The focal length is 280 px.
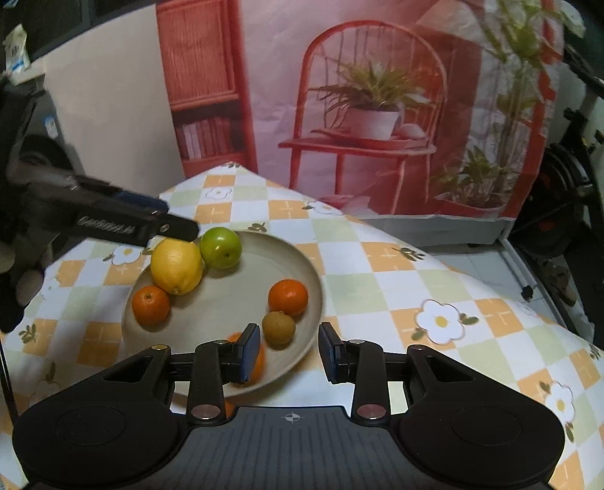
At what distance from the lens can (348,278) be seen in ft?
1.003

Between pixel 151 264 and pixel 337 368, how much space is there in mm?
233

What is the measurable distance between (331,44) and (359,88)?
0.139m

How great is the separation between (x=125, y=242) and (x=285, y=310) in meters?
0.146

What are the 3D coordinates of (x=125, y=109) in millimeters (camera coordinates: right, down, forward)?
(-629, -590, 831)

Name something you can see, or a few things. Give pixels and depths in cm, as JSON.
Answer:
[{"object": "lemon", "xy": [176, 267], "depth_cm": 25.7}, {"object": "green fruit", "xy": [220, 248], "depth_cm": 28.6}, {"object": "orange", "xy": [151, 305], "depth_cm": 24.3}, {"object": "beige plate", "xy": [302, 264], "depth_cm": 28.7}, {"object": "small brown fruit", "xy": [278, 328], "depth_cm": 22.9}, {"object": "backdrop", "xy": [378, 94], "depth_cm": 60.9}]

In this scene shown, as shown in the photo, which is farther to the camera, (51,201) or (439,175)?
(439,175)

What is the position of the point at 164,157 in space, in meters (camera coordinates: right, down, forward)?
(-0.491, -0.419, 0.986)

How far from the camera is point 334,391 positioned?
0.213 m

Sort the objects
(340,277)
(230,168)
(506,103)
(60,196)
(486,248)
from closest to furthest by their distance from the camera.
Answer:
1. (60,196)
2. (340,277)
3. (230,168)
4. (506,103)
5. (486,248)

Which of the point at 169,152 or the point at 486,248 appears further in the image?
the point at 486,248

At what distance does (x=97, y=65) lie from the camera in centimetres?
67.4

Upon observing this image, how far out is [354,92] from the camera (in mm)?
609

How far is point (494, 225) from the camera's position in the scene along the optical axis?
0.930 metres

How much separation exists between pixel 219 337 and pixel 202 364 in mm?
176

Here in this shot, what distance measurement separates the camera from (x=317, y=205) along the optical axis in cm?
42.6

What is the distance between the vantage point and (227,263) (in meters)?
0.292

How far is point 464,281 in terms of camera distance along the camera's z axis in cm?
29.8
